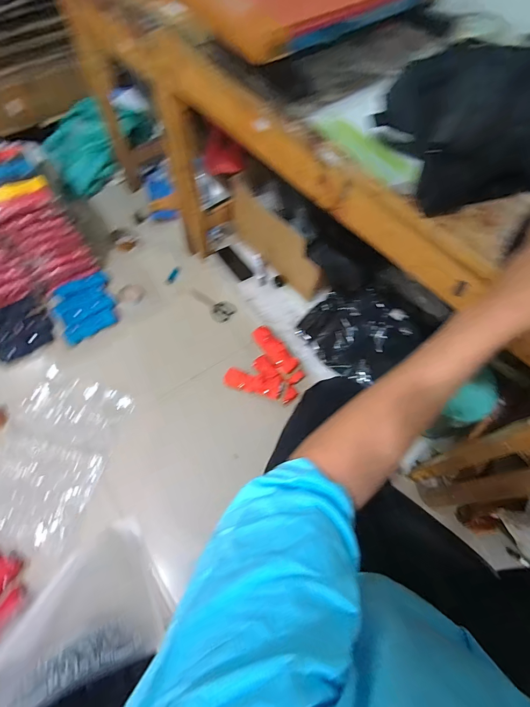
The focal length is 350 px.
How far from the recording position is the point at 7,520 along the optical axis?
96.0 cm

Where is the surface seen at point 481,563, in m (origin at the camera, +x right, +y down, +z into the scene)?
(0.369, 0.357, 0.591)

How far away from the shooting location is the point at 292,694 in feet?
0.509

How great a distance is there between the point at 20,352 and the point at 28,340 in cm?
4.5

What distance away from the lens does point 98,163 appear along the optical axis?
146.2cm

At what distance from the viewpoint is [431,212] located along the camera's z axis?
19.92 inches

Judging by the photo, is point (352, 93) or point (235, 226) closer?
point (352, 93)

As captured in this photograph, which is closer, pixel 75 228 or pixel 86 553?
pixel 86 553

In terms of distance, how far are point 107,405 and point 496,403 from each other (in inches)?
45.99

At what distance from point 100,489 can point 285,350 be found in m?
0.704

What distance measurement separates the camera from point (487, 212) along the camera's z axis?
1.696ft

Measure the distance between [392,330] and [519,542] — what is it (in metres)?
0.666

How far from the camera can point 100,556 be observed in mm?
939

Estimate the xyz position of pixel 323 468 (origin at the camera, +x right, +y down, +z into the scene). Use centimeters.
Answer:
(5.4, 10.7, 32.1)

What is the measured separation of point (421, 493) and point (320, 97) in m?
1.046

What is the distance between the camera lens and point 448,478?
1.024 metres

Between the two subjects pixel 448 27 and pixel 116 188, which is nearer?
pixel 448 27

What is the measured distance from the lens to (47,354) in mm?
1201

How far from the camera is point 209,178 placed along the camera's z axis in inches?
50.08

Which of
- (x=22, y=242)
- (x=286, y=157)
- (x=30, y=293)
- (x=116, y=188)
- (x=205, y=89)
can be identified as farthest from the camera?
(x=116, y=188)

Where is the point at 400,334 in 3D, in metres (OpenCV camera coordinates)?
(0.433, -0.059, 1.111)

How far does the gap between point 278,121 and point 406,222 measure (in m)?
0.300

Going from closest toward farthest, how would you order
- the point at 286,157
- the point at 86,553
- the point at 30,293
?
1. the point at 286,157
2. the point at 86,553
3. the point at 30,293
